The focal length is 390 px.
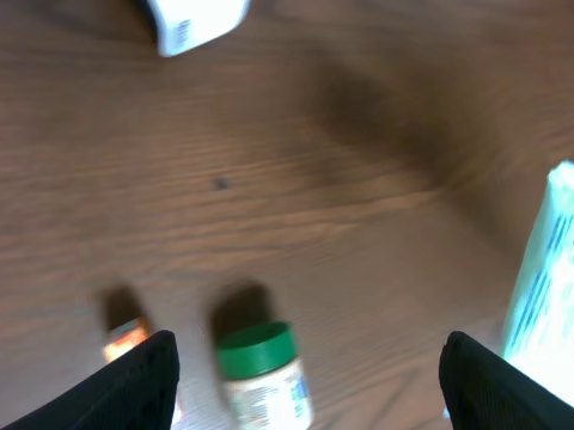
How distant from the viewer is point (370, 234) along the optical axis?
43.2cm

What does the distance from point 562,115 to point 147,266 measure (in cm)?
67.8

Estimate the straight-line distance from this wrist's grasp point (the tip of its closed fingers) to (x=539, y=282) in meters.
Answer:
0.14

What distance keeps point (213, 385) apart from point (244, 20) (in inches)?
13.83

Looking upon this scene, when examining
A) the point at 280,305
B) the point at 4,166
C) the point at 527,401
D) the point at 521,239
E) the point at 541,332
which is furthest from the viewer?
the point at 521,239

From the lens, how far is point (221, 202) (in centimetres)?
36.5

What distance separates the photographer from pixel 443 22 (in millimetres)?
517

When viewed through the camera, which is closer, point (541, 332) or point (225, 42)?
point (541, 332)

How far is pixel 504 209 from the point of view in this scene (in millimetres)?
531

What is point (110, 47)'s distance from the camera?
0.34 metres

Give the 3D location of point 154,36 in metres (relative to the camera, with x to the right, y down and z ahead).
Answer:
(-0.119, -0.161, 0.355)

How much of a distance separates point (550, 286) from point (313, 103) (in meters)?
0.30

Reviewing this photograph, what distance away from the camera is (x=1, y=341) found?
289 millimetres

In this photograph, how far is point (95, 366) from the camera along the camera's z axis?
311 millimetres

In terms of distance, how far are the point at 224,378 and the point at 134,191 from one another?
0.563 ft

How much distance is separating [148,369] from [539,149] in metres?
0.67

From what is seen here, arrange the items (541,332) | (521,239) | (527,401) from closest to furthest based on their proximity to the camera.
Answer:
(527,401) < (541,332) < (521,239)

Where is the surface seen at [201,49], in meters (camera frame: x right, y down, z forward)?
(-0.081, -0.157, 0.372)

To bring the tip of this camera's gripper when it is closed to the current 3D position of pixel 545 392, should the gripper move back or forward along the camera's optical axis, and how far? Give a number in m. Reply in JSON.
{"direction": "back", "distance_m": 0.033}

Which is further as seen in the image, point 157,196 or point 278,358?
point 157,196

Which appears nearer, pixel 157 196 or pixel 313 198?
pixel 157 196

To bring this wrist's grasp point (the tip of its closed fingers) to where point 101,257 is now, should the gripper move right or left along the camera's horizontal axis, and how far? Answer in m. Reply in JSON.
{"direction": "left", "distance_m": 0.153}

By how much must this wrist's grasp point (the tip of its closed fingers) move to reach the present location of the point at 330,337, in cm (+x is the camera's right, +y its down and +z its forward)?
(4.2, 9.3, 30.4)

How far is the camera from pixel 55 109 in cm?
31.7

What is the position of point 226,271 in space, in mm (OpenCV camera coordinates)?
(-55, 52, 361)

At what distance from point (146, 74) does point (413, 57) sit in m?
0.33

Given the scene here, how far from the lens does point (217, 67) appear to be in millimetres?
377
